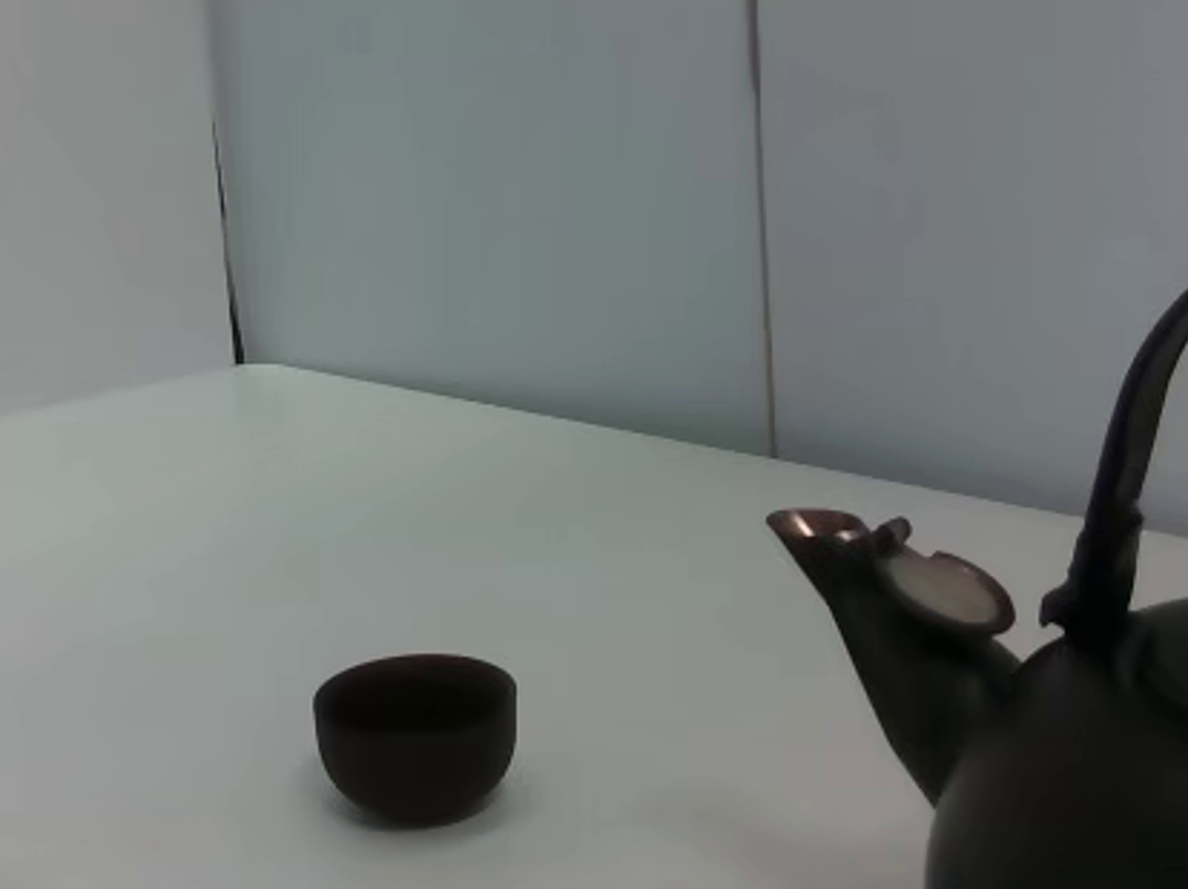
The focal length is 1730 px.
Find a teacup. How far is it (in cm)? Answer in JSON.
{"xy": [414, 732], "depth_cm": 45.5}
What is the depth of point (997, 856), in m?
0.27
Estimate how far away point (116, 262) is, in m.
0.98
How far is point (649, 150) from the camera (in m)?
0.75
